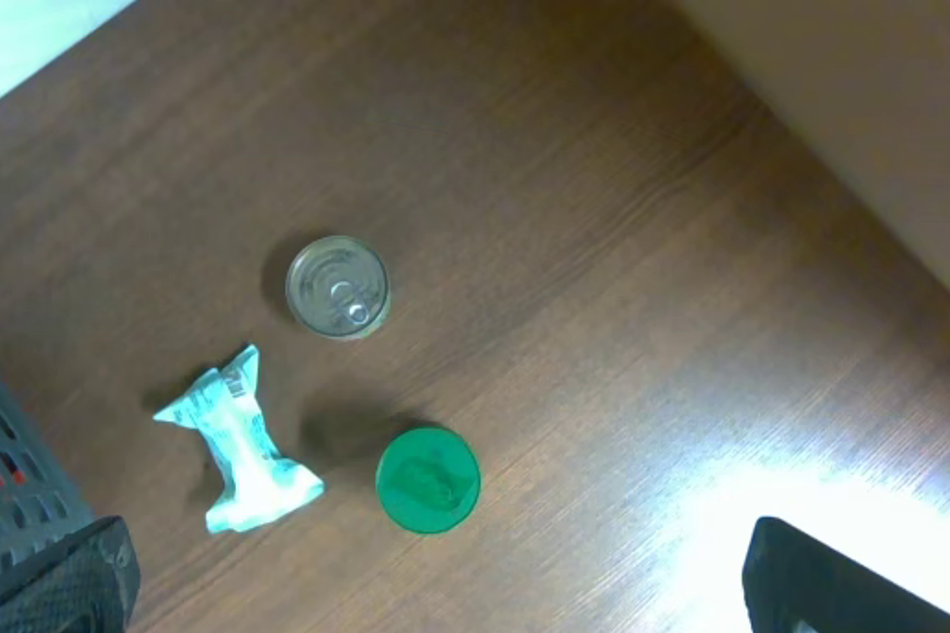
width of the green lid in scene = 6.4cm
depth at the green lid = 37.1cm
